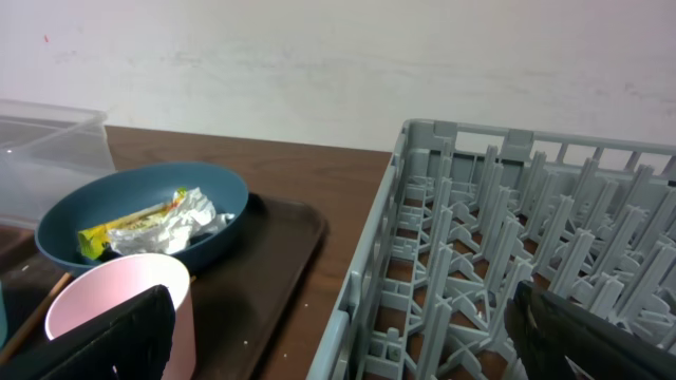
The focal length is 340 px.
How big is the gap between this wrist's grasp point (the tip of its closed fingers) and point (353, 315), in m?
0.12

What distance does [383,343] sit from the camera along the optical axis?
26.0 cm

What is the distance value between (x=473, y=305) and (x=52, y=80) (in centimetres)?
85.2

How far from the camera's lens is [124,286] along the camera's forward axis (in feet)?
0.77

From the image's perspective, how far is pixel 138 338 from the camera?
8.4cm

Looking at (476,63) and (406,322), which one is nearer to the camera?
(406,322)

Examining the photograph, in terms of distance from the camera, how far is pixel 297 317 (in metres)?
0.30

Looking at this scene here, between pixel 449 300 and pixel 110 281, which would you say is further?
pixel 110 281

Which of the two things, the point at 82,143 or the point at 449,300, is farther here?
the point at 82,143

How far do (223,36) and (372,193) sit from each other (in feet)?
1.20

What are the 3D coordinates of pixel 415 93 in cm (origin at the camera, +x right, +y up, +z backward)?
(13.0, 15.3, -55.1)

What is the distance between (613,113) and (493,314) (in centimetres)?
43.2

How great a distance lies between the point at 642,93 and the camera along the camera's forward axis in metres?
0.49

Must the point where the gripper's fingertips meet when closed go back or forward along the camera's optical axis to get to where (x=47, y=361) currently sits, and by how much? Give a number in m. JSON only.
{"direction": "back", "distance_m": 0.033}

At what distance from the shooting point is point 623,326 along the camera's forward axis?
0.925 ft

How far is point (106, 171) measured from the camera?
1.541 ft

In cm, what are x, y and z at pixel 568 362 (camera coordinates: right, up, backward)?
(4.7, -3.5, -6.8)

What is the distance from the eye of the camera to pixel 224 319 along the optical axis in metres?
0.29

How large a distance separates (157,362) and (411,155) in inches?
16.18

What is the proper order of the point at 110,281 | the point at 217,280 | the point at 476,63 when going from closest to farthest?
the point at 110,281 → the point at 217,280 → the point at 476,63

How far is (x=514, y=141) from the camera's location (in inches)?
17.32

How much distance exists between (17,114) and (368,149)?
1.732ft

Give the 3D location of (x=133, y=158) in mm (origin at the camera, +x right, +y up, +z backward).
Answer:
(-337, 49, -571)

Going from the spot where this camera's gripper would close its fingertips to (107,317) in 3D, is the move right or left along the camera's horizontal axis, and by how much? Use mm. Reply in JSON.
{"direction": "left", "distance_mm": 51}

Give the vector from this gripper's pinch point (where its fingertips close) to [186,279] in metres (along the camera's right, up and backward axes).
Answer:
(-0.095, -0.024, -0.125)

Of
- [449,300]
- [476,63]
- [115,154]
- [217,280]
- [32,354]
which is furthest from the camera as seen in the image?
[115,154]

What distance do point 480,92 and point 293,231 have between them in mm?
363
